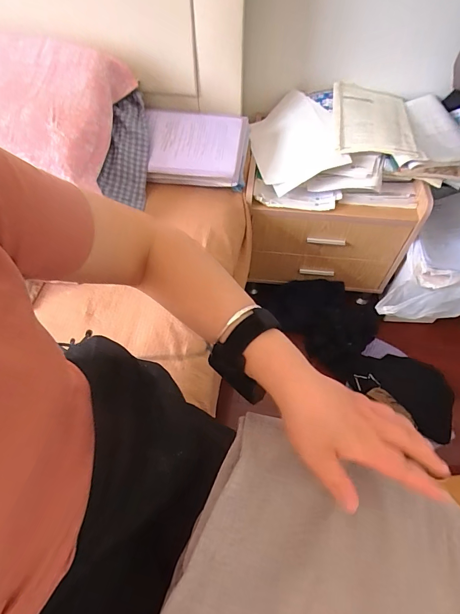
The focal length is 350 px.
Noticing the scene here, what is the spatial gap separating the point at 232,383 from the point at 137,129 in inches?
31.20

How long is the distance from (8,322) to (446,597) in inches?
16.02

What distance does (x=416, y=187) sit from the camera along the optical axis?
92.6cm

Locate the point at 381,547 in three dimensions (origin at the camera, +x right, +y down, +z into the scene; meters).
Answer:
(0.135, 0.215, 0.309)

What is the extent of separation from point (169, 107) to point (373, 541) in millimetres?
1067

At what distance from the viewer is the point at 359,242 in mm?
1042

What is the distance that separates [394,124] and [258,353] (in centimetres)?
97.4

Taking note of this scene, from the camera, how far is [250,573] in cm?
29.8

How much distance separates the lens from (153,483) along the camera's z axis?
36.0 cm

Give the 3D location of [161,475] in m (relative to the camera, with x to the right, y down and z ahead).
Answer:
(-0.073, 0.178, 0.366)

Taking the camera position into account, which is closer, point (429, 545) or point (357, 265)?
point (429, 545)

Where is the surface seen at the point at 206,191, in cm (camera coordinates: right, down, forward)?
(-6.3, -31.3, 93.7)

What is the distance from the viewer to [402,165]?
89.9 cm

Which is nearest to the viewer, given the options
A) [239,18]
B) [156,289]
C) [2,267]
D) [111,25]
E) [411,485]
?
[2,267]

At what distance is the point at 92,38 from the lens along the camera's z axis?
3.029ft

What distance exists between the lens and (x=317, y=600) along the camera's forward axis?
0.955 feet

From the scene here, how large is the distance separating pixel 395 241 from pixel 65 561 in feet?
3.423

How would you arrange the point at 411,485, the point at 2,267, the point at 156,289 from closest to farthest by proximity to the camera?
the point at 2,267, the point at 411,485, the point at 156,289

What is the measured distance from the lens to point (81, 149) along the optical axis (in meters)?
0.763

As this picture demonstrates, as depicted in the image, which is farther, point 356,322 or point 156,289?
point 356,322

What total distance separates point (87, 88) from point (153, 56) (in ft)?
0.884

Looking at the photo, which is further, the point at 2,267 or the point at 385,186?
the point at 385,186

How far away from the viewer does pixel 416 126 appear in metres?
0.964
